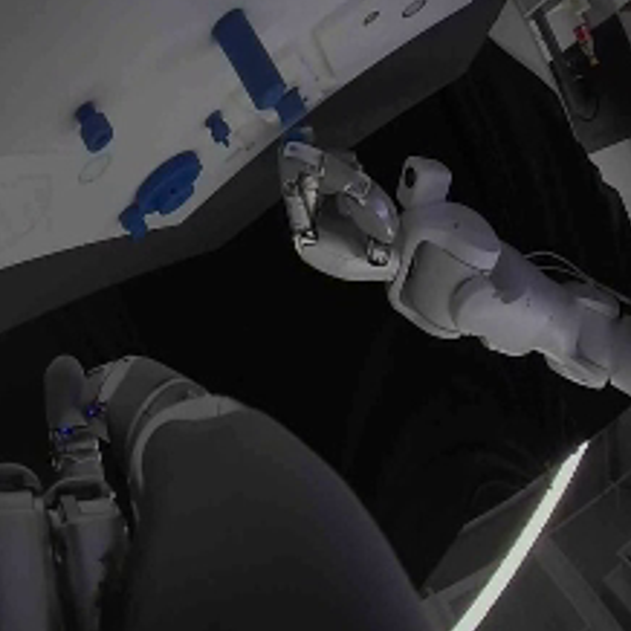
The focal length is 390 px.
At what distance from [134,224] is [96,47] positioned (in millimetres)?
206

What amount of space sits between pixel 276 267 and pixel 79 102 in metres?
0.844

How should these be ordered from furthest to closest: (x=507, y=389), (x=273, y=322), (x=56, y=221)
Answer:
(x=507, y=389) → (x=273, y=322) → (x=56, y=221)

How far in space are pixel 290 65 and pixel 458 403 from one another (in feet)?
3.216

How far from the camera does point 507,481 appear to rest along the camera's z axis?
1.210 m

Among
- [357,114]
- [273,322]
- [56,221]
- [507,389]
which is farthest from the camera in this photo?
[507,389]

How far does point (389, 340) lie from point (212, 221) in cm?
56.5

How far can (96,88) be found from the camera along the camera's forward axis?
0.141 meters

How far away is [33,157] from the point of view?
0.161 m

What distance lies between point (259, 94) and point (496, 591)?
71.43 inches

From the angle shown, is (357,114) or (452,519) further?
(452,519)

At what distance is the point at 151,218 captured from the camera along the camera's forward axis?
37.6 cm

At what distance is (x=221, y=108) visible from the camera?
0.280 m

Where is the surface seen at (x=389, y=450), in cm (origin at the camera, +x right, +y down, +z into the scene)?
(20.3, 27.0, 102.4)

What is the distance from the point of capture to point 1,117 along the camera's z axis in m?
0.107

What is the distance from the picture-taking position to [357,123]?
617 millimetres

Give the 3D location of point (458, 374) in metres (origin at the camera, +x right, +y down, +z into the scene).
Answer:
(0.405, 0.112, 1.101)

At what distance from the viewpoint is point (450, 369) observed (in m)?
1.090

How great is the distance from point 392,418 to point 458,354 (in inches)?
9.99

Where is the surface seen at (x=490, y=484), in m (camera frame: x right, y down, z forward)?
(0.587, 0.385, 1.194)

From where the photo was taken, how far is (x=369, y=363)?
100.9cm

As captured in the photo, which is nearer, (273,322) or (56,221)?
(56,221)

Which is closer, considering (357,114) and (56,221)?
(56,221)
